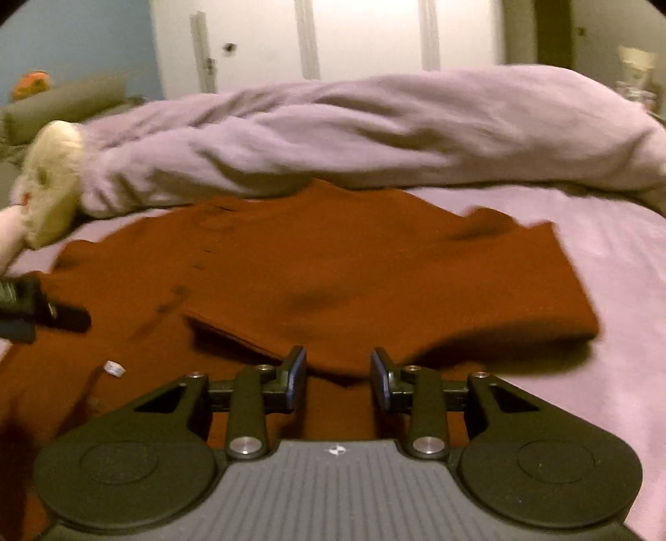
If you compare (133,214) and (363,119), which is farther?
(133,214)

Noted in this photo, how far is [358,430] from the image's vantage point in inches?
5.17

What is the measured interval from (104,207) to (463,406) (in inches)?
27.32

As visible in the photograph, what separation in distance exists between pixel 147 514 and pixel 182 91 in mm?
2686

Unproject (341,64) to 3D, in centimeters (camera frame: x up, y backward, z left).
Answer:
(145.3, -170.8, -2.2)

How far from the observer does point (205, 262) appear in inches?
11.77

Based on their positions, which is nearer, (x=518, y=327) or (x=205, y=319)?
(x=518, y=327)

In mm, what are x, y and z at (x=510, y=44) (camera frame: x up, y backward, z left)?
(2748, -2377, -2001)

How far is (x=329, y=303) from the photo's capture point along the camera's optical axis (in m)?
0.226

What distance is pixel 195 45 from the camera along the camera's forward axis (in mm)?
1636

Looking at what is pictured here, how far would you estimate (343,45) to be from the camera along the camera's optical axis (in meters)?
1.615

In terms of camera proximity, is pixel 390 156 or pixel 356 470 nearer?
pixel 356 470

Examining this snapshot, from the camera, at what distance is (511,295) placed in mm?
186

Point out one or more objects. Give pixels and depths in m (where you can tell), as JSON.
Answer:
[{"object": "cream plush toy", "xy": [53, 182]}, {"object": "bunched lilac duvet", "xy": [374, 136], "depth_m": 0.401}]

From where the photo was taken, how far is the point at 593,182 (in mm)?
353

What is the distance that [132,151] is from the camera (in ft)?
1.568

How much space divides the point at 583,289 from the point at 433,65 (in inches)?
81.81

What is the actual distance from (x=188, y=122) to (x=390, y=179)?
1.608ft
